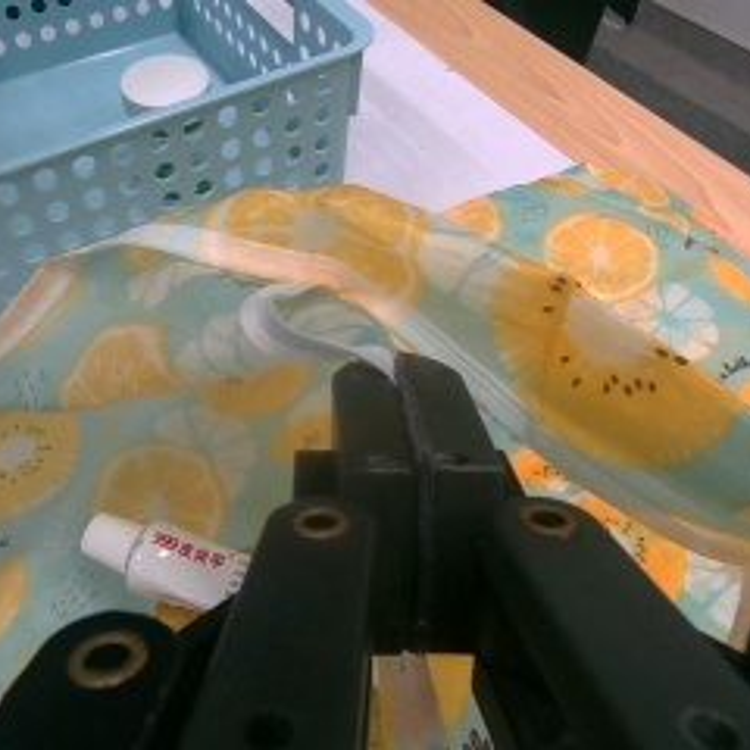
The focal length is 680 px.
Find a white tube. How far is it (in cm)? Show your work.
Pixel: (167, 560)
Opposite edges: (149, 596), (173, 525)
Size in the image = sqrt((173 - 149)**2 + (596 - 525)**2) = 75 px
True size ~ 2.0 cm
Depth = focal length * true size / size in the image = 680 * 2.0 / 75 = 18.1 cm
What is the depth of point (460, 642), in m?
0.080
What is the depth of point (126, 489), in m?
0.221
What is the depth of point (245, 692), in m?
0.049
